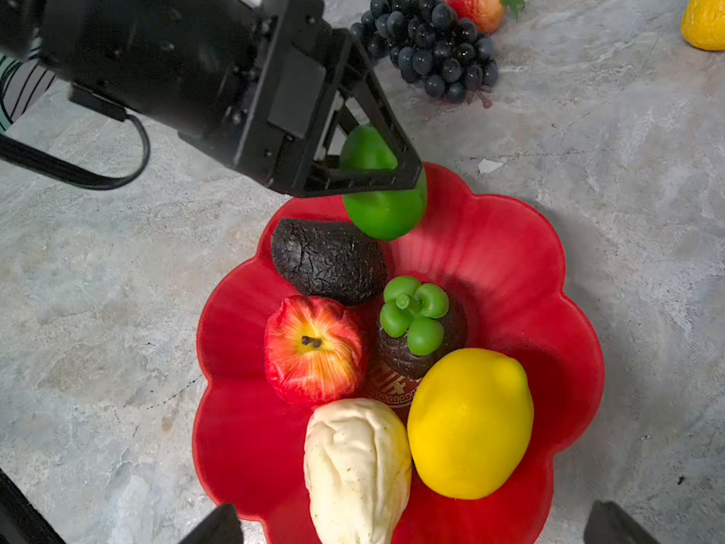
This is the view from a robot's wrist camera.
If a bug swapped left and right in a detector, which object would it wrongly call the right one, the dark avocado seen at (327, 259) or the yellow lemon seen at (473, 404)?
The dark avocado
After rotating the image 360 degrees, does the yellow lemon seen at (473, 404) appear to the left of the dark avocado seen at (327, 259)?
No
Sorting by position in the frame with the highest in the image listed first, which of the dark avocado seen at (327, 259) or the yellow lemon seen at (473, 404) comes first?
The dark avocado
In a left-to-right mirrored copy of this picture, which half holds the part of the red scalloped fruit bowl seen at (485, 247): right or left?
Left
